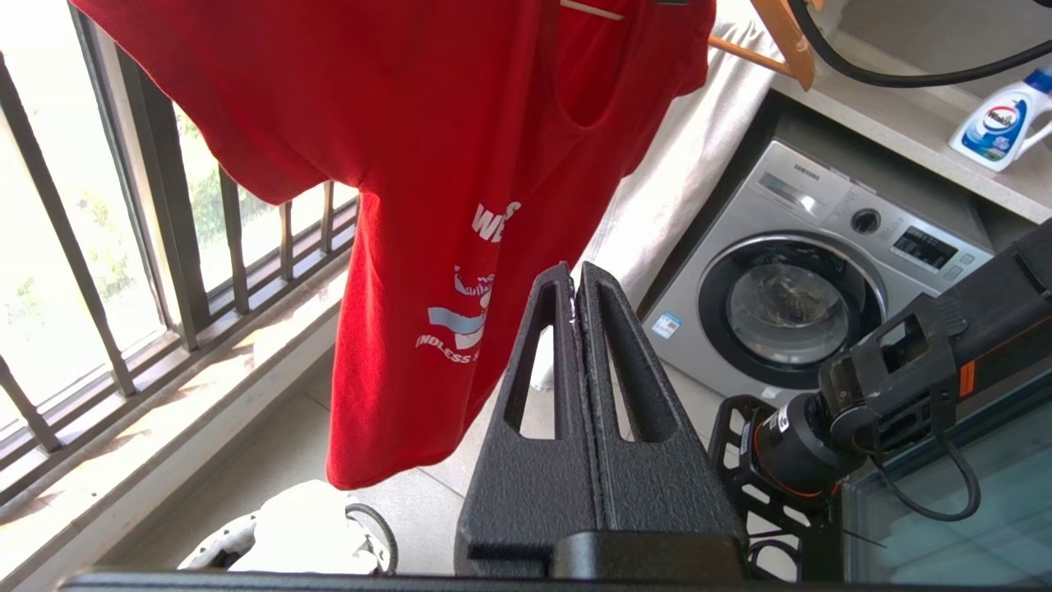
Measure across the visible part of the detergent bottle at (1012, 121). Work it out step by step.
Real size ≈ 15.1 cm
Endpoints: (992, 95), (1032, 147)
Apparent size = sqrt((1032 - 992)^2 + (147 - 95)^2) = 66 px
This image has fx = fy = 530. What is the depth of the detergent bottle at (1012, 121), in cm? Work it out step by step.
Depth = focal length * real size / apparent size = 530 * 15.1 / 66 = 121.3 cm
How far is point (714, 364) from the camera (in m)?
1.65
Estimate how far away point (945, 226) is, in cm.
119.2
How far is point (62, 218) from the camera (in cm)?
66.3
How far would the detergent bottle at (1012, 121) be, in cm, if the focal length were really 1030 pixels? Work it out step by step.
Depth = focal length * real size / apparent size = 1030 * 15.1 / 66 = 235.7 cm
